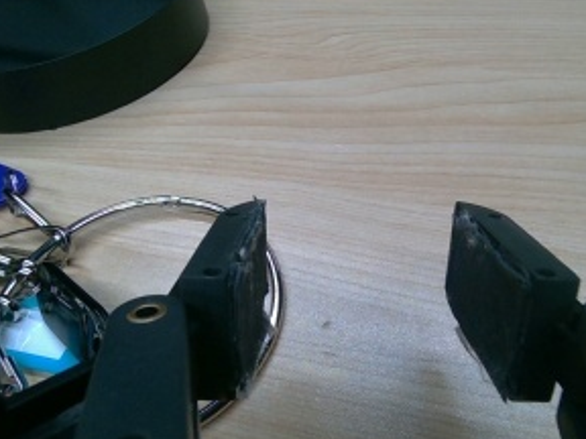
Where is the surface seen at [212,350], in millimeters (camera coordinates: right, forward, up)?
(-14, 76, -23)

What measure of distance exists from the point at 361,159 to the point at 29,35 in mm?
221

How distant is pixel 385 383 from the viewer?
0.384 feet

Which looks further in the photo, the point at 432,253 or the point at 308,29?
the point at 308,29

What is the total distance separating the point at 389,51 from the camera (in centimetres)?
21.7

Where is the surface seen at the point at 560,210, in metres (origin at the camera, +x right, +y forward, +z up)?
(0.091, 0.144, 0.003)

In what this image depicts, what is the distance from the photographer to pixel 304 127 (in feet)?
0.616

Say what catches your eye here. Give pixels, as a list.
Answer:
- ring (159, 204)

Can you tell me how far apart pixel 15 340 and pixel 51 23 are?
0.216m

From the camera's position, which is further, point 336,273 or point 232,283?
point 336,273

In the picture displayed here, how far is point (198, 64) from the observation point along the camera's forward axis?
0.230 metres

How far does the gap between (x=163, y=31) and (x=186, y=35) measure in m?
0.017

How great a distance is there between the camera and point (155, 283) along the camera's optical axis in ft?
0.483

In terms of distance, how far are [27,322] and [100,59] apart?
11.4 centimetres

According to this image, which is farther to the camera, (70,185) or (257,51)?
(257,51)

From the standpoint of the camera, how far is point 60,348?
5.26 inches

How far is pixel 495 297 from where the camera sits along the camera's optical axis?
3.07 inches

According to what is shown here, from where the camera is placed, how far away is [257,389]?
12.1 centimetres
